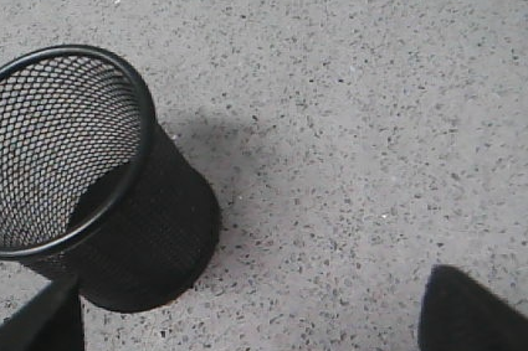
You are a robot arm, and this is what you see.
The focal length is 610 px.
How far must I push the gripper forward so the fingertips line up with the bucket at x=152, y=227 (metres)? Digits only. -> 0.111
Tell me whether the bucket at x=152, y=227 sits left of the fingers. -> yes
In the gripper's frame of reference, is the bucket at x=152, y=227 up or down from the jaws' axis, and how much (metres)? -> 0.039 down
